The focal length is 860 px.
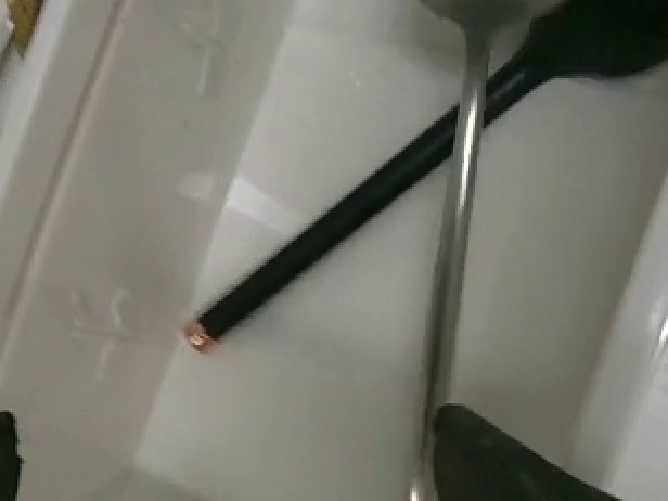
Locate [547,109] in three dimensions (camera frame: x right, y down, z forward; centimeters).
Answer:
(5.8, -3.8, 24.3)

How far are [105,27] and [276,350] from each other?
0.105 meters

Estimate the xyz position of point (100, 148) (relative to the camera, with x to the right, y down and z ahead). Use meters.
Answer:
(-0.059, -0.026, 0.214)

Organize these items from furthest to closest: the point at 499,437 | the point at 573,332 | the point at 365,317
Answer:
the point at 365,317 > the point at 573,332 > the point at 499,437

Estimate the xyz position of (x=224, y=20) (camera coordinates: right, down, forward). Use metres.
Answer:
(-0.031, -0.065, 0.247)

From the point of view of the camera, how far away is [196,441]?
0.849ft

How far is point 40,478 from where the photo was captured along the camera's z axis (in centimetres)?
22.6

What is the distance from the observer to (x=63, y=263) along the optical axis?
0.213 metres

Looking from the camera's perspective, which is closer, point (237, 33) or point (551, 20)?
point (551, 20)

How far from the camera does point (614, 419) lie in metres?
0.141

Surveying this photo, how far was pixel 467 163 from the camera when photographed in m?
0.244

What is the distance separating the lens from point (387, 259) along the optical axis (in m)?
0.250

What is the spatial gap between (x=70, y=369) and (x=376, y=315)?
0.286 ft

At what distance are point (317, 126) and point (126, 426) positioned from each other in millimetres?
109

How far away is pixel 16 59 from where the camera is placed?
12.48 inches

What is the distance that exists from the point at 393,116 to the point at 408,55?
1.9 cm

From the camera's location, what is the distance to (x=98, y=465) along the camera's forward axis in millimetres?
249

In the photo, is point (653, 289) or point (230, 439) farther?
point (230, 439)

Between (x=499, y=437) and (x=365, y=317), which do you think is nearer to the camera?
(x=499, y=437)

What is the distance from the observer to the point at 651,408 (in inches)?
8.71

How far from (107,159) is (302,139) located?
0.069m

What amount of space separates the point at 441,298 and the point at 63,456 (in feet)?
0.375

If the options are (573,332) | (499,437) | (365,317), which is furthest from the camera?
(365,317)
